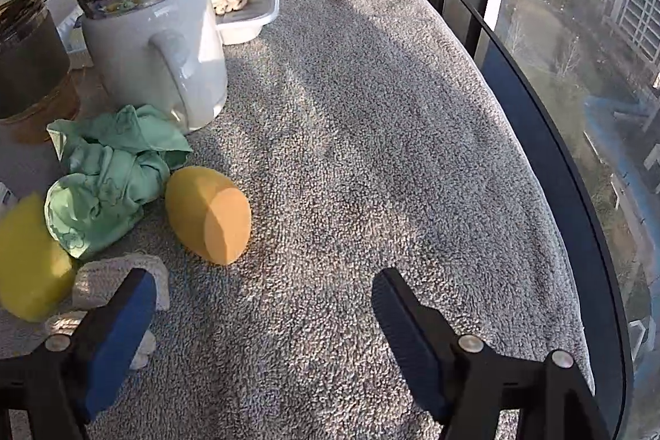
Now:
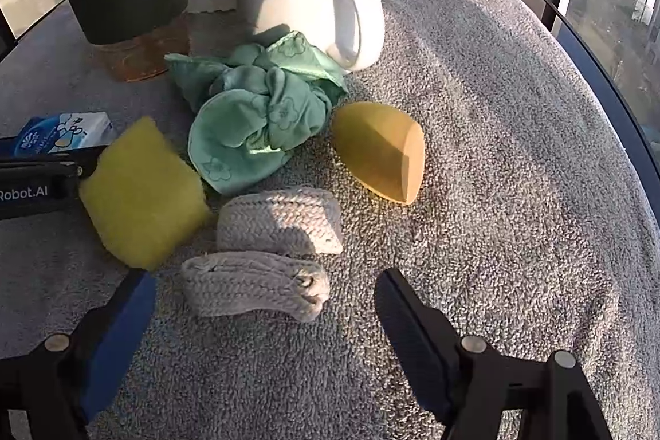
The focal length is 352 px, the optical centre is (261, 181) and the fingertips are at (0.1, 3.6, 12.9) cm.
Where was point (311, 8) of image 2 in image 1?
[148, 76]
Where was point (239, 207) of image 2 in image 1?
[84, 274]
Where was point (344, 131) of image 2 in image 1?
[172, 196]
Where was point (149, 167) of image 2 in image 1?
[26, 239]
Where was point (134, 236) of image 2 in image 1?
[18, 298]
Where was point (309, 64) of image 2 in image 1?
[134, 139]
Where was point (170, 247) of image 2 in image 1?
[48, 304]
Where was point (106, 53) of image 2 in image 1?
[6, 124]
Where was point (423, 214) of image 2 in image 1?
[251, 269]
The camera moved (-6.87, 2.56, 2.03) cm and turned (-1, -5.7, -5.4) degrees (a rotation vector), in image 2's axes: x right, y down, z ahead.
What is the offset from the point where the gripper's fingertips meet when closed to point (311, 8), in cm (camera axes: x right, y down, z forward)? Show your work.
Same point in image 1: (148, 76)
Lens distortion: too large to triangulate
Depth ≈ 18.0 cm
Right of the camera ≈ 2.8 cm
Down from the camera ≈ -9.7 cm
From the fingertips = (right, down, depth) - fingertips = (2.8, -9.7, 18.0) - (0.1, 3.6, 12.9) = (2.7, -13.3, 5.1) cm
Would the fingertips close on that exact spot? no
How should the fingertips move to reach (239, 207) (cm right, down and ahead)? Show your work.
Same point in image 1: (84, 274)
Lens distortion: too large to triangulate
Depth ≈ 14.8 cm
Right of the camera = (x - centre x) · depth / focal length = (239 - 261) · 14.8 / 352 = -0.9 cm
Down from the camera = (y - centre y) · depth / focal length = (207 - 181) · 14.8 / 352 = 1.1 cm
From the fingertips = (right, down, depth) - fingertips = (-0.9, 1.1, 14.8) - (0.1, 3.6, 12.9) = (-1.0, -2.5, 1.9) cm
Would the fingertips close on that exact spot? no
